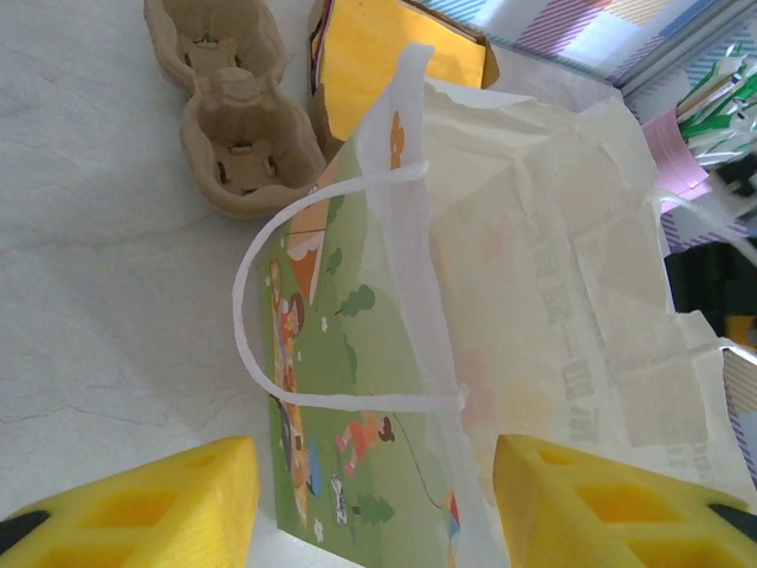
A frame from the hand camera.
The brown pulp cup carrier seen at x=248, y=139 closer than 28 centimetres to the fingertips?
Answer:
nope
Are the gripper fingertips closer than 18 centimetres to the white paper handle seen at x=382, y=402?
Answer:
yep
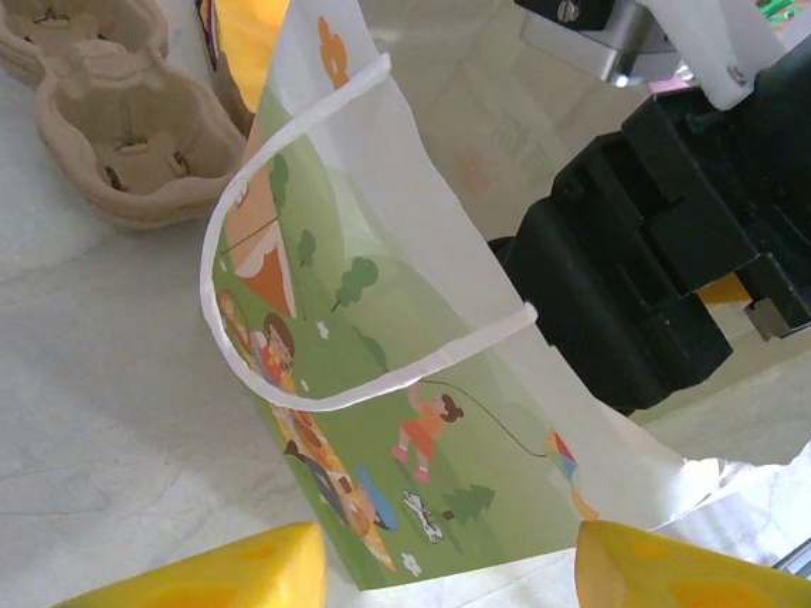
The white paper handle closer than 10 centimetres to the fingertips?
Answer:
yep
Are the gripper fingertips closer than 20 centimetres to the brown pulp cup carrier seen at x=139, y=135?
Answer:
nope
